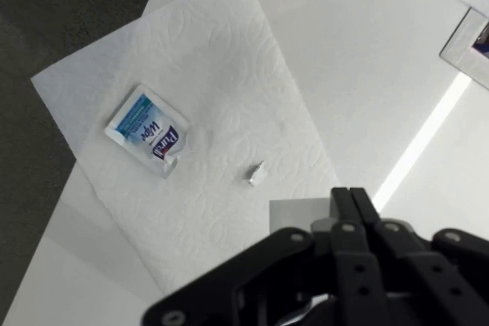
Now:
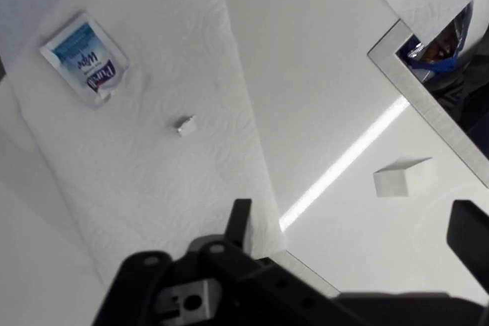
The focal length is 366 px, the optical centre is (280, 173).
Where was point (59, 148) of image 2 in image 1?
[137, 222]
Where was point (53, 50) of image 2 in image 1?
[116, 128]
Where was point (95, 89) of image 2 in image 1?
[162, 157]
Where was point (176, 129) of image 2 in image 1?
[248, 180]
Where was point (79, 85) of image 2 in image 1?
[145, 157]
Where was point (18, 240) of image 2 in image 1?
[114, 318]
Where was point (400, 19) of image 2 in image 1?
[471, 8]
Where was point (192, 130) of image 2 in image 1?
[263, 177]
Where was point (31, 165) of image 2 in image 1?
[114, 243]
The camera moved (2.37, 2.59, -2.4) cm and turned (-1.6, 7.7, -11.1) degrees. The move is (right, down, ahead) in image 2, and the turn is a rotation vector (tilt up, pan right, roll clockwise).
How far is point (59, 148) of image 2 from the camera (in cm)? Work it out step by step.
Same point in image 1: (137, 222)
Lens distortion: small
With the camera's turn undone = (137, 222) rotated by (1.6, -7.7, 11.1) degrees = (71, 179)
Parallax in y = 179 - 148 = 31 px
Pixels from centre = 179 - 173 = 6 px
Depth = (focal length * move down - pixels from centre * move ahead) / parallax = (366 * 2.59 - 6 * (-2.4)) / 31 = (947.94 - (-14.4)) / 31 = 962.34 / 31 = 31.0 cm
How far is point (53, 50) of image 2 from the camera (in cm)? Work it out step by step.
Same point in image 1: (116, 128)
Lens distortion: small
With the camera's turn undone = (116, 128) rotated by (1.6, -7.7, 11.1) degrees = (66, 76)
Parallax in y = 76 - 50 = 26 px
Pixels from centre = 76 - 173 = -97 px
Depth = (focal length * move down - pixels from centre * move ahead) / parallax = (366 * 2.59 - (-97) * (-2.4)) / 26 = (947.94 - 232.8) / 26 = 715.14 / 26 = 27.5 cm
